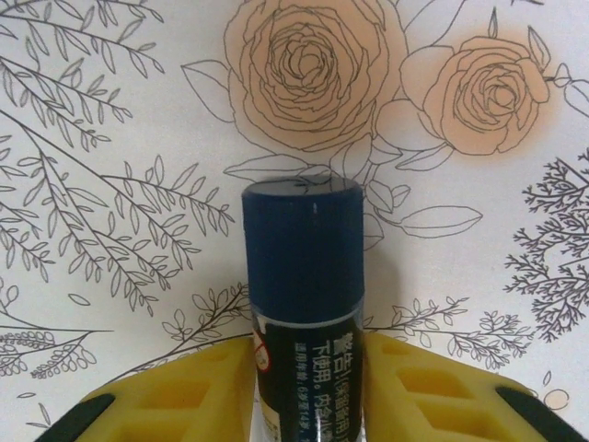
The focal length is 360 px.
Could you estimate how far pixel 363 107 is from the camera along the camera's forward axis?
8.3 centimetres

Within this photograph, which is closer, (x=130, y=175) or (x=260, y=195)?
(x=260, y=195)

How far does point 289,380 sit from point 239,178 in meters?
0.047

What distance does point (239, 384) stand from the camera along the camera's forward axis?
76mm

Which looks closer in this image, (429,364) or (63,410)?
(429,364)

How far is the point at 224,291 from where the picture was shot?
9.5 cm

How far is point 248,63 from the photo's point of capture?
0.080m

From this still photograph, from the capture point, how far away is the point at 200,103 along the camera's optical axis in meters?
0.082

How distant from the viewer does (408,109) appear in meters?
0.083

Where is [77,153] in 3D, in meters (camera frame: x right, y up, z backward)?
(-0.052, 0.016, -0.085)

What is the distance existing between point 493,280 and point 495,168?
0.030 metres

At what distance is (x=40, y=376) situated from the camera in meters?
0.101

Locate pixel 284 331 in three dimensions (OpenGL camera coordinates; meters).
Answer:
(-0.002, -0.020, -0.066)

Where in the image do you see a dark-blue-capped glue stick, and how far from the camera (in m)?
[304, 276], 0.063 m

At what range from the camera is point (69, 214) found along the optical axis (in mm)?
89

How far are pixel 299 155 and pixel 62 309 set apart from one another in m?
0.076

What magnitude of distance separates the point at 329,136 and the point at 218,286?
4.8 centimetres
